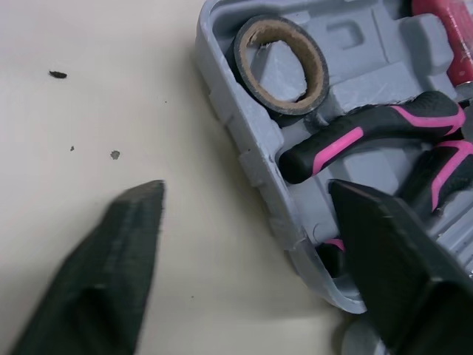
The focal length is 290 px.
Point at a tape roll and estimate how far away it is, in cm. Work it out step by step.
Location: (247, 84)
Edges: (255, 17), (307, 113)
Apparent size = √((307 - 255)² + (113 - 17)²) = 109 px
True size ≈ 4.1 cm
Depth = focal length × true size / apparent size = 290 × 4.1 / 109 = 10.9 cm
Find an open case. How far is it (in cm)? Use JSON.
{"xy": [238, 140], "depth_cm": 10.4}
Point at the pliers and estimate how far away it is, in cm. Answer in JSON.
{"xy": [347, 141], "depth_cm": 11.1}
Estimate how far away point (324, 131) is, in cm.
11.3
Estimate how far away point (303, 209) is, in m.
0.111
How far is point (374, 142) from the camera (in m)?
0.131
